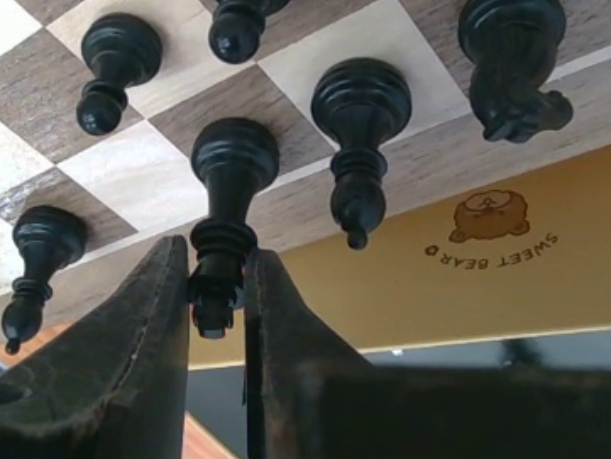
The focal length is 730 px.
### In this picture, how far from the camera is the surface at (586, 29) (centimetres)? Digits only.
13.0

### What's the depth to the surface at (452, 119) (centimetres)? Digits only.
15.0

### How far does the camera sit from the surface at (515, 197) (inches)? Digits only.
7.3

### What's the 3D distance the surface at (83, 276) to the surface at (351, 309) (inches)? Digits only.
3.2

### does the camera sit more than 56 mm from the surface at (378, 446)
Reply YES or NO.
NO

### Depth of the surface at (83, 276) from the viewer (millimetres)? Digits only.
211

